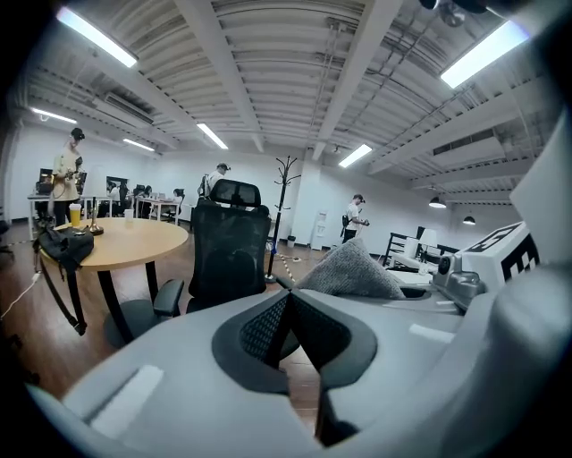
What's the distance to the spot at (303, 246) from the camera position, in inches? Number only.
158.3
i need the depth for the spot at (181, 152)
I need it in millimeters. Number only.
3549
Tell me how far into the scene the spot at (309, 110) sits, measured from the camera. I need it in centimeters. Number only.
207.9
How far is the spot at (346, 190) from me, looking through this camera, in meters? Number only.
3.942
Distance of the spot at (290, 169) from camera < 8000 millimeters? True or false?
true
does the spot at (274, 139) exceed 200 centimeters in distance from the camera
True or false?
true
